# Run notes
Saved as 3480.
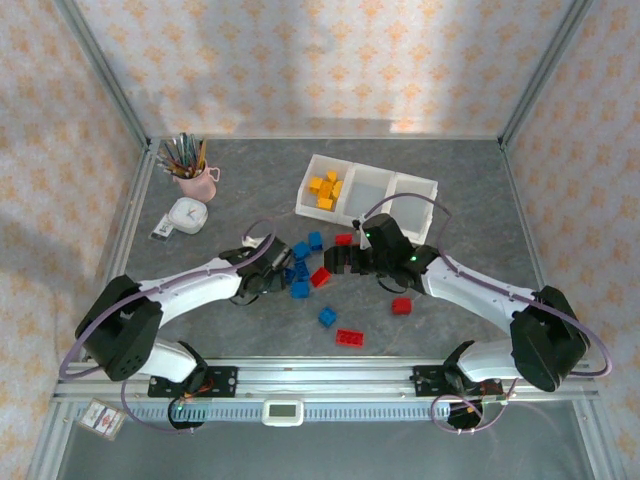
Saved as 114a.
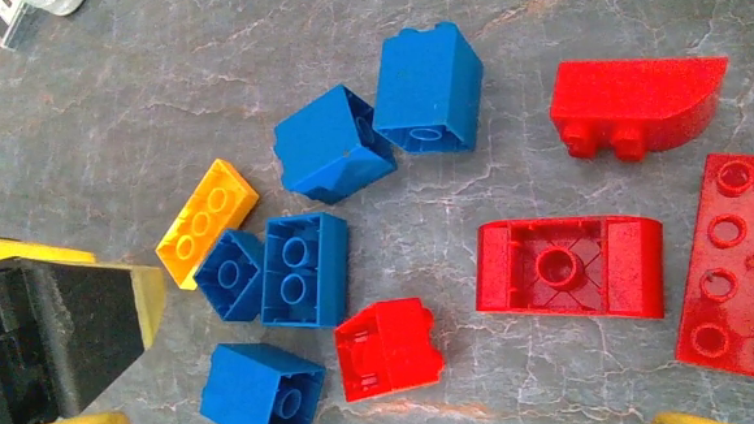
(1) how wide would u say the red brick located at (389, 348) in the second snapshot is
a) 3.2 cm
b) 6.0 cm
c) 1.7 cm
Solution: a
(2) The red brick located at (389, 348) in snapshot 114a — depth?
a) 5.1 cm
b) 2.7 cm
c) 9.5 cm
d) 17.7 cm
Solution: d
